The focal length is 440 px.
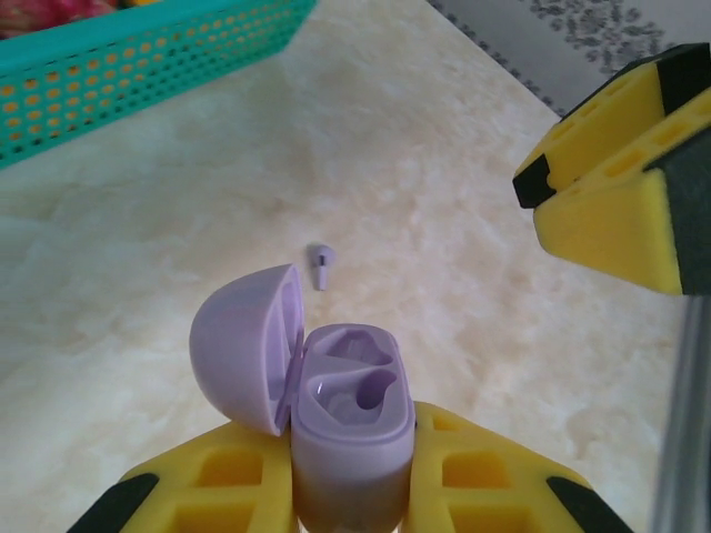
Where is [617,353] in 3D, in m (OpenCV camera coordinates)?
(0.239, 0.074, 0.384)

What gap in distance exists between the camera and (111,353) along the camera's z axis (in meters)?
0.235

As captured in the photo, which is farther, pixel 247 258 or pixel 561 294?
pixel 561 294

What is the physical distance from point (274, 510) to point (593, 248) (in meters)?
0.109

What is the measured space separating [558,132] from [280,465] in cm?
16.7

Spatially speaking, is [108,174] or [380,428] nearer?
[380,428]

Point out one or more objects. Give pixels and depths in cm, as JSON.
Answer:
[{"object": "lilac charging case", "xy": [350, 428], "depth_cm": 7.0}]

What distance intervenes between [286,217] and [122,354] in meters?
0.140

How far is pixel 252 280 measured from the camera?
0.084 m

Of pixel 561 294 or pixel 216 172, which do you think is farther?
pixel 561 294

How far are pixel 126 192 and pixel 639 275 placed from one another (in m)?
0.279

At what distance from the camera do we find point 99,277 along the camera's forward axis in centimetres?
25.0

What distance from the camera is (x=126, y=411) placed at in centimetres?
22.6

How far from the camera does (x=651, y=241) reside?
10.9 cm

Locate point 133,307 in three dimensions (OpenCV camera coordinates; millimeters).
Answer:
(-123, 21, 250)

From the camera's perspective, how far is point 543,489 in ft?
0.209

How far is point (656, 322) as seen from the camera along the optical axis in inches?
16.73

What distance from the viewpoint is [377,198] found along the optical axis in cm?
35.9
